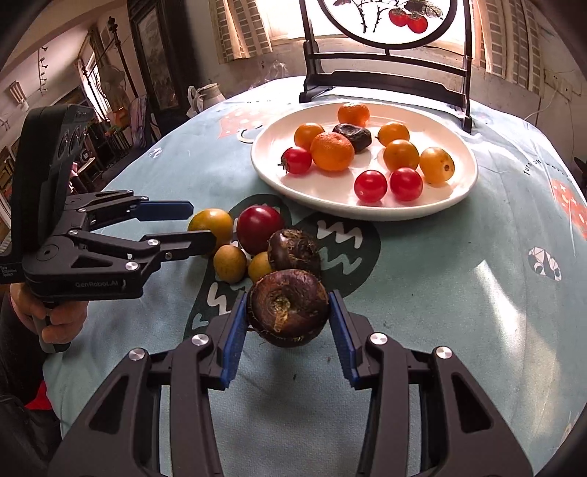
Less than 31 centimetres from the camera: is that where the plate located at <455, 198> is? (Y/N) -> Y.
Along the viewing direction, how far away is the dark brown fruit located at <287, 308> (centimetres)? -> 10.5 centimetres.
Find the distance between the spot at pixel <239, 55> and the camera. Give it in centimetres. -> 82.4 centimetres.
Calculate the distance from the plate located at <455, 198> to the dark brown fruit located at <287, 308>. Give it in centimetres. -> 14.6 centimetres.
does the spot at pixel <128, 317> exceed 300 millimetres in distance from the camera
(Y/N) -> N.
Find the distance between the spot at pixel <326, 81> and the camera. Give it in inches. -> 16.5 inches.
